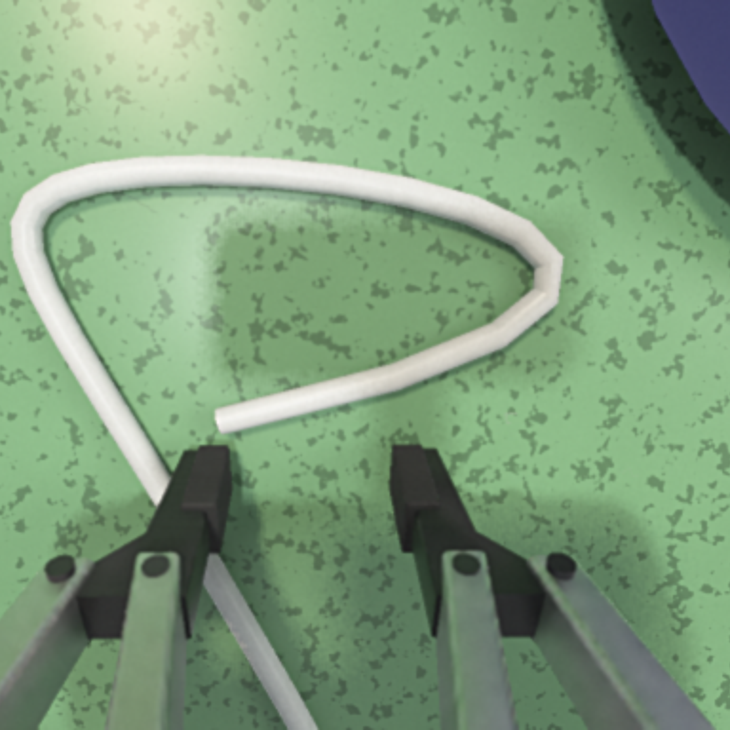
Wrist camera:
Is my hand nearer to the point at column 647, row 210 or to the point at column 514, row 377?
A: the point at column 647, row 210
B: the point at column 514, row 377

B

